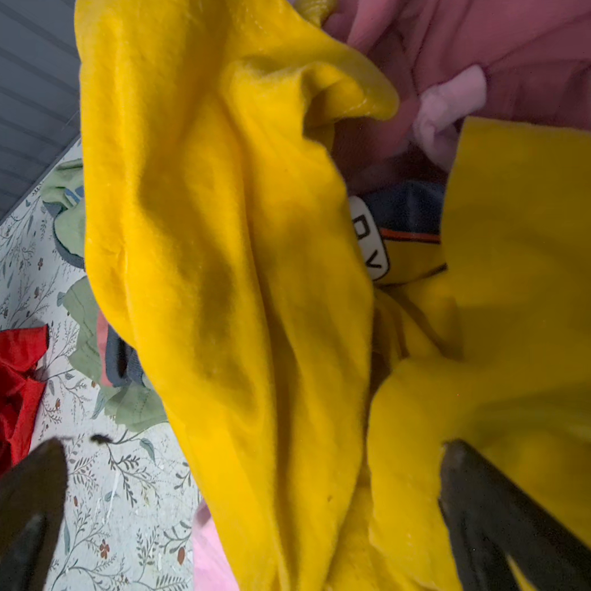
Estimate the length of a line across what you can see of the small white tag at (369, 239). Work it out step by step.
Real span: about 3.2 cm
Edge pixels: (356, 197), (381, 277)
Span in the image = sqrt((381 - 356)^2 + (277 - 197)^2) = 84 px
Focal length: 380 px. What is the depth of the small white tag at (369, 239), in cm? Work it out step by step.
Depth = focal length * real span / span in the image = 380 * 3.2 / 84 = 14.5 cm
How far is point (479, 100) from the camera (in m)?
0.16
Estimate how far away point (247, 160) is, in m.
0.15
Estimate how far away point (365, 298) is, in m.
0.13
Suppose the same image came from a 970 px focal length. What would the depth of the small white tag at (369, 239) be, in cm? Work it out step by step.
Depth = focal length * real span / span in the image = 970 * 3.2 / 84 = 37.0 cm
